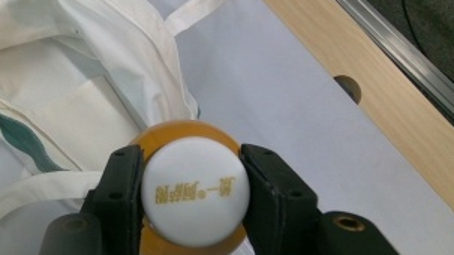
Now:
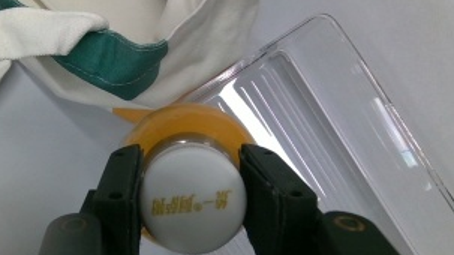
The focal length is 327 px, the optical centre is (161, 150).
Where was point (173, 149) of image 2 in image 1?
moved
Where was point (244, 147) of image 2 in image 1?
on the gripper
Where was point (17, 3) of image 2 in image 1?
[57, 167]
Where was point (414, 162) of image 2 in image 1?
hidden
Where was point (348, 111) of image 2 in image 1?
hidden
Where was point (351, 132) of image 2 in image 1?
hidden
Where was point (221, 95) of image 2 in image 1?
hidden
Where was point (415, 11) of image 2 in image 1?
[306, 131]
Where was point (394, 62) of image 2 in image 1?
[298, 164]
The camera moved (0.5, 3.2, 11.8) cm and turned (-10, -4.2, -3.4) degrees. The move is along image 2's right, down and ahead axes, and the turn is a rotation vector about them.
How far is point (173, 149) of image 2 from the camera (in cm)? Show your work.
Same point in image 1: it moved, so can't triangulate
Depth ≈ 8.7 cm
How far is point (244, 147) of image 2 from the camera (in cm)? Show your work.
Same point in image 1: it moves with the camera, so can't triangulate
Depth ≈ 10.6 cm
